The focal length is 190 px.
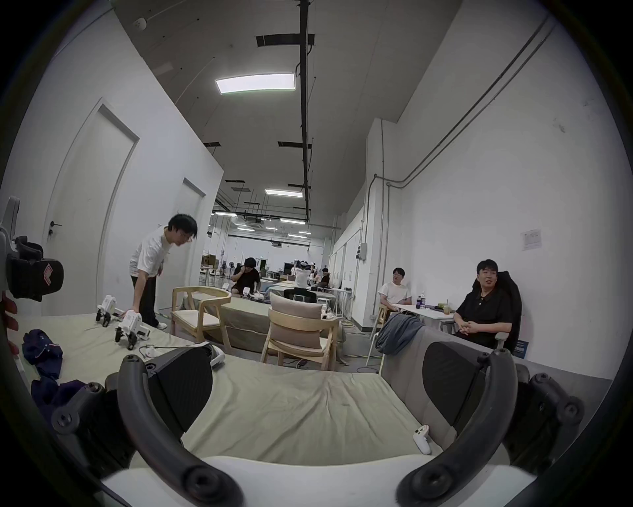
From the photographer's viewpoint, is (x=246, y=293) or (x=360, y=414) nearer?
(x=360, y=414)

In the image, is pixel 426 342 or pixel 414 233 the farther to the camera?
pixel 414 233

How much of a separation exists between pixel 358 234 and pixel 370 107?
350.7cm

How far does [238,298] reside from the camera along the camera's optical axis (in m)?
2.62

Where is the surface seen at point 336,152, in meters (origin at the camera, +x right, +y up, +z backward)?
(0.709, 3.558, -5.967)

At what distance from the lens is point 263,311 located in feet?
7.04

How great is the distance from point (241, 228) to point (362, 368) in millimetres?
7902

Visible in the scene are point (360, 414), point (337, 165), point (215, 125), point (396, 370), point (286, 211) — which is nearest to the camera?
point (360, 414)

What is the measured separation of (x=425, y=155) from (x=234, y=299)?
4.09 meters

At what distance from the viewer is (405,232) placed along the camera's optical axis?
3539 mm

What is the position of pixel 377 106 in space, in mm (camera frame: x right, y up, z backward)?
(1578, 3824, -3693)

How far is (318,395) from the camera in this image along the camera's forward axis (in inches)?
26.98

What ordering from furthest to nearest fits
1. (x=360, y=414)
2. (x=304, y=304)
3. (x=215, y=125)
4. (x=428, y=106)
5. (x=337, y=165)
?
(x=337, y=165) → (x=215, y=125) → (x=428, y=106) → (x=304, y=304) → (x=360, y=414)

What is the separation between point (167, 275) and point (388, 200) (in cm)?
457.2

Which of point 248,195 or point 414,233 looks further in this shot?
point 248,195

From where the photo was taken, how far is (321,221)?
858.1 cm

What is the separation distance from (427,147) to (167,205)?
14.965 feet

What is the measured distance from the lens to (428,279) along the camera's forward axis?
8.297 feet

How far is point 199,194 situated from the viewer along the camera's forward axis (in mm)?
3165

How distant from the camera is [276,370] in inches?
34.48

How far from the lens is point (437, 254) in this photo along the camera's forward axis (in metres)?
2.37

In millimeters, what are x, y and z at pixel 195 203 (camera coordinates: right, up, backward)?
(-2384, 988, -3098)

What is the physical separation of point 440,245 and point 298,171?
675.4 centimetres
